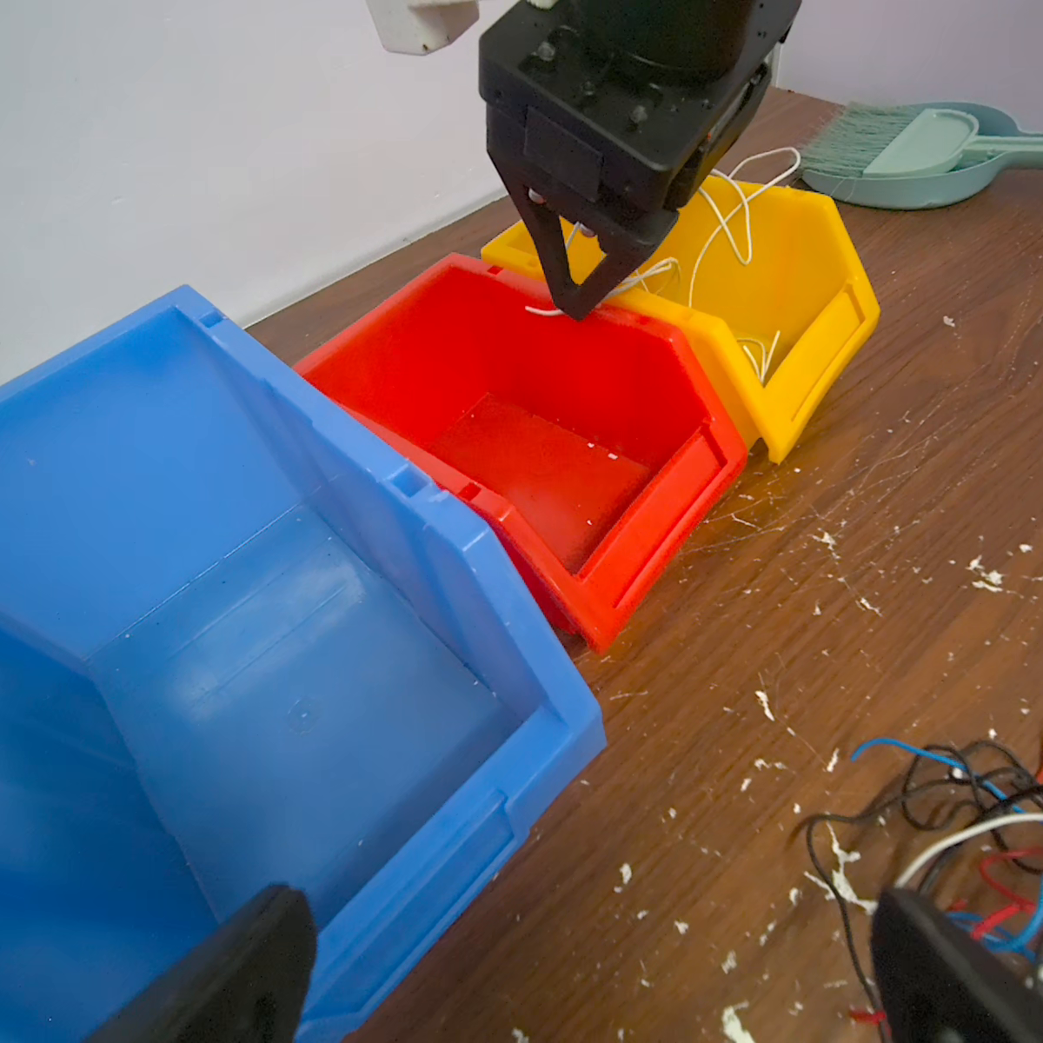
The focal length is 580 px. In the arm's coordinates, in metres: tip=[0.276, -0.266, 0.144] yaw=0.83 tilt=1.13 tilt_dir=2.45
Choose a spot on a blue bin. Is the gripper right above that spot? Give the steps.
Blue bin: at (183, 661)
Spot straight below the gripper: (617, 979)
Error right in the image ≈ -0.203 m
Error up in the image ≈ 0.120 m
Image right, in the arm's axes = (cos(yaw), sin(yaw)) = (cos(0.83), sin(0.83)) = (0.675, 0.738)
Image up, in the arm's axes = (-sin(yaw), cos(yaw)) = (-0.738, 0.675)
Move = error right × image right + error up × image up = -0.203 × (0.675, 0.738) + 0.120 × (-0.738, 0.675) = (-0.226, -0.069) m
New position = tip + move = (0.276, -0.266) + (-0.226, -0.069) = (0.050, -0.335) m
Length of the move = √((-0.226)² + (-0.069)²) = 0.236 m
Lined up (within 0.02 m)? 0.236 ≥ 0.02, so no
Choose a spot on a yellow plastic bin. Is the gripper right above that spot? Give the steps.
Yellow plastic bin: at (803, 298)
Spot straight below the gripper: (617, 979)
Error right in the image ≈ 0.119 m
Error up in the image ≈ 0.298 m
Image right, in the arm's axes = (cos(yaw), sin(yaw)) = (cos(0.83), sin(0.83)) = (0.675, 0.738)
Image up, in the arm's axes = (-sin(yaw), cos(yaw)) = (-0.738, 0.675)
Move = error right × image right + error up × image up = 0.119 × (0.675, 0.738) + 0.298 × (-0.738, 0.675) = (-0.140, 0.289) m
New position = tip + move = (0.276, -0.266) + (-0.140, 0.289) = (0.136, 0.023) m
Length of the move = √((-0.140)² + 0.289²) = 0.321 m
Lined up (within 0.02 m)? 0.321 ≥ 0.02, so no
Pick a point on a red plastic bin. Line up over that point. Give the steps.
Red plastic bin: at (566, 421)
Spot straight below the gripper: (617, 979)
Error right in the image ≈ -0.020 m
Error up in the image ≈ 0.253 m
Image right, in the arm's axes = (cos(yaw), sin(yaw)) = (cos(0.83), sin(0.83)) = (0.675, 0.738)
Image up, in the arm's axes = (-sin(yaw), cos(yaw)) = (-0.738, 0.675)
Move = error right × image right + error up × image up = -0.020 × (0.675, 0.738) + 0.253 × (-0.738, 0.675) = (-0.200, 0.156) m
New position = tip + move = (0.276, -0.266) + (-0.200, 0.156) = (0.076, -0.110) m
Length of the move = √((-0.200)² + 0.156²) = 0.254 m
Lined up before the move (within 0.02 m)? 0.254 ≥ 0.02, so no
